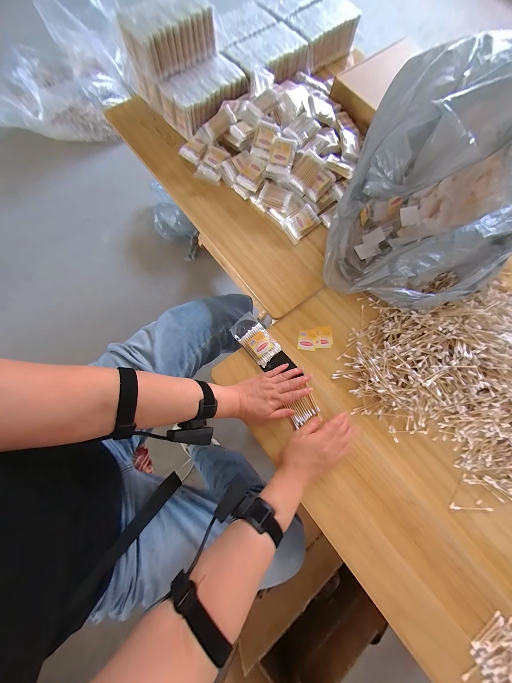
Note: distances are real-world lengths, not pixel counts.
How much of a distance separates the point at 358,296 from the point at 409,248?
0.133m

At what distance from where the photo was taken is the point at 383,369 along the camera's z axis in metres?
0.465

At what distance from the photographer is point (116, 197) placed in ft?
3.755

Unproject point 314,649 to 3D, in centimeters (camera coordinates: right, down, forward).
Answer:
(13.3, 70.0, 52.6)

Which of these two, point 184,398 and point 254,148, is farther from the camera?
point 254,148

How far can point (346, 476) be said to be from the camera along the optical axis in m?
0.430

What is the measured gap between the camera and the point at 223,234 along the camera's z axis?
548 mm

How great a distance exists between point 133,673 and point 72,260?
1.526 meters

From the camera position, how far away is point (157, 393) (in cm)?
31.1

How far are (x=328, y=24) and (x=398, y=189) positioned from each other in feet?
2.038

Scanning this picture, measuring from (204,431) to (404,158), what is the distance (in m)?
0.594

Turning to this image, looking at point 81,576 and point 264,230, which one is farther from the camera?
point 264,230

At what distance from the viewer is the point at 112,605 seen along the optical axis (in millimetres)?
352

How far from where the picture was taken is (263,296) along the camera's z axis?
0.522 meters

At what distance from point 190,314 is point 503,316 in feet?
2.149

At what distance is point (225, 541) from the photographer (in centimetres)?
32.8

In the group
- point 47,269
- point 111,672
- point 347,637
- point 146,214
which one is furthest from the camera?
point 47,269

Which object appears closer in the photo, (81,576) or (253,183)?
(81,576)

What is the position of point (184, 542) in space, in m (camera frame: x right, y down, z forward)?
(-0.127, 0.357, 0.411)

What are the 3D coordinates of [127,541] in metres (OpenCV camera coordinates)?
(-0.197, 0.306, 0.354)

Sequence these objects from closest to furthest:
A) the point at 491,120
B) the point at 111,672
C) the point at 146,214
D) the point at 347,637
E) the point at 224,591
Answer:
the point at 111,672, the point at 224,591, the point at 491,120, the point at 347,637, the point at 146,214

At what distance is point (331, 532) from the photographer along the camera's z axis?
0.409 metres

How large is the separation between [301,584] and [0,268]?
183.8 cm
